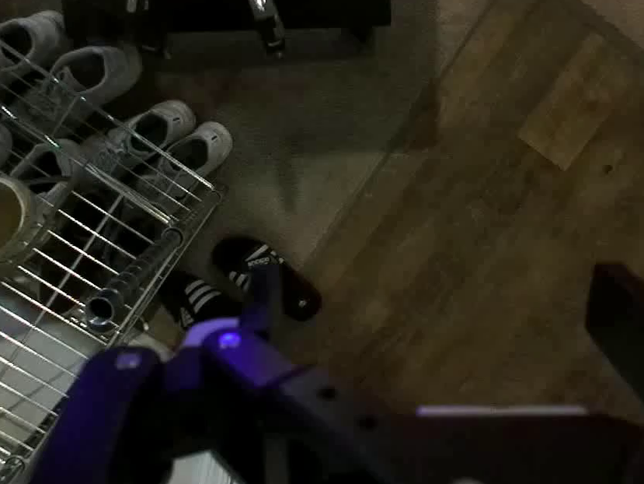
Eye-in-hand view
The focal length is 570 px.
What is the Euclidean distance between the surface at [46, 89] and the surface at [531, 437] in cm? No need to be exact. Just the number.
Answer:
120
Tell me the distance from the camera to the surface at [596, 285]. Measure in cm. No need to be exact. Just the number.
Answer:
16
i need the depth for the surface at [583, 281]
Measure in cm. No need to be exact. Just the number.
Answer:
144
